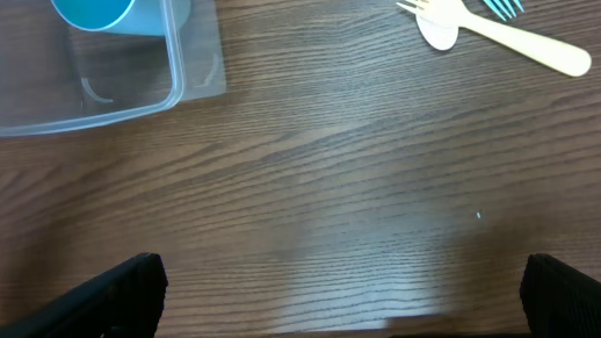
How far does the hand need to go straight ahead to be even with the container at (64, 79)? [m] Digits only.

0.296

Distance from the end of the fingers to the small teal cup, please. [m] Digits only.

0.285

How far must you still advance to be level with the white spoon? [m] Digits only.

0.240

How far is the white spoon from the tool's pointing line, up or down, in the wrist camera image? [m] Digits only. Use signs: + is up.

0.020

